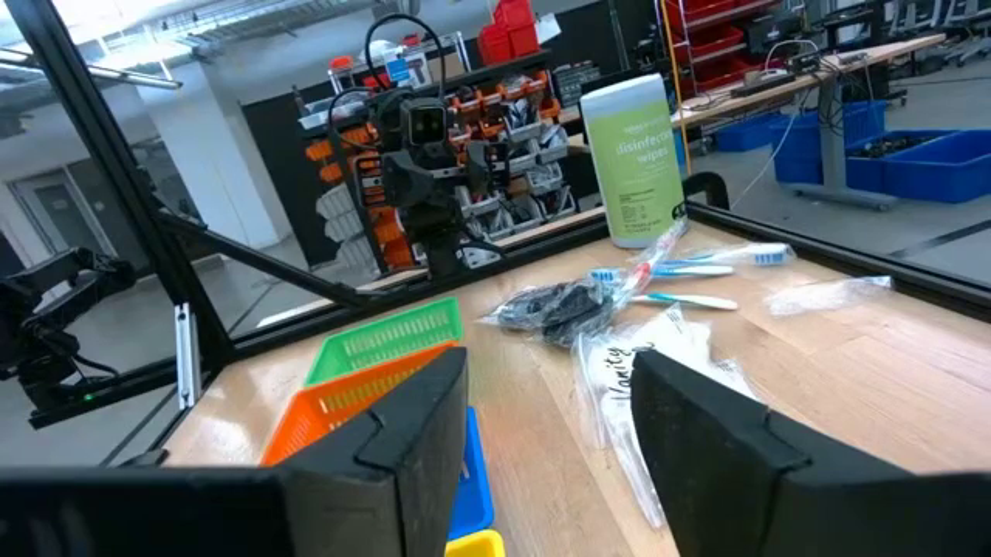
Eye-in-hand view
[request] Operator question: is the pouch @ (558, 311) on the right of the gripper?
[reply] yes
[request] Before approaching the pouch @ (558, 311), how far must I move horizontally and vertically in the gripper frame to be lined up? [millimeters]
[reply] right 48 millimeters and down 144 millimeters
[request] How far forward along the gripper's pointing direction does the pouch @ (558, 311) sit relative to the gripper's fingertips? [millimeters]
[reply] 360 millimeters
